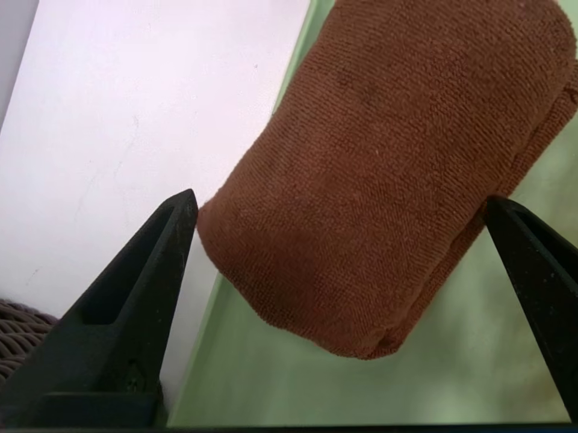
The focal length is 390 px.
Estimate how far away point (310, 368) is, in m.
0.169
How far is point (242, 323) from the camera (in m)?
0.178
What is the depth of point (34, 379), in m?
0.062
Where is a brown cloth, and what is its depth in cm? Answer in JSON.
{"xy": [430, 103], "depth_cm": 10.5}
